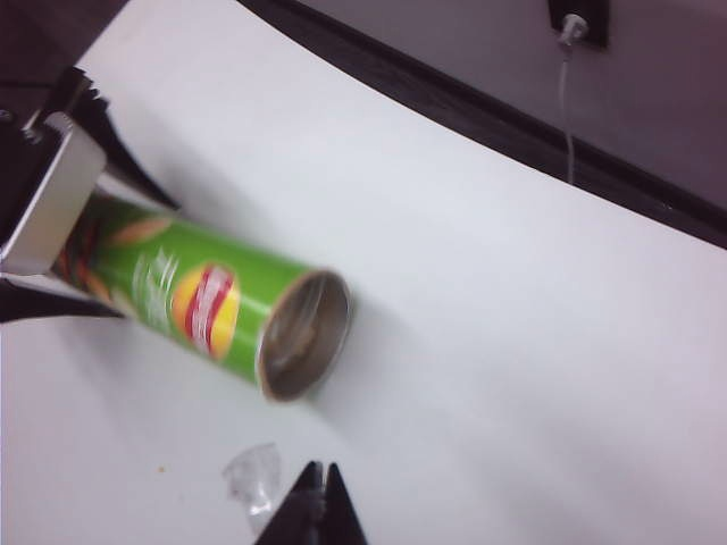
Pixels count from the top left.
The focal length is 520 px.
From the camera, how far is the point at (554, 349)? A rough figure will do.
I'd say 10 in.
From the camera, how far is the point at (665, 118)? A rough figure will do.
28 in or so.
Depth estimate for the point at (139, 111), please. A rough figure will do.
It's about 17 in away.
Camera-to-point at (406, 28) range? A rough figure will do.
It's roughly 40 in from the lens.
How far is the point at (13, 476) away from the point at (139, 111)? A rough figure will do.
11 in
